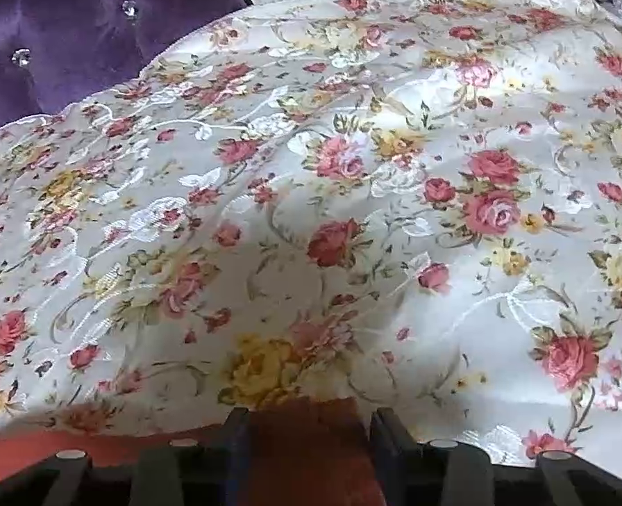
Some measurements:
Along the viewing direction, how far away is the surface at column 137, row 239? 24 centimeters
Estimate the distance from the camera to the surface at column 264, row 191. 24 centimeters
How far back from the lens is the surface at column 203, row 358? 19 centimeters
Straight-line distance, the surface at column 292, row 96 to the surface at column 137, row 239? 13 centimeters
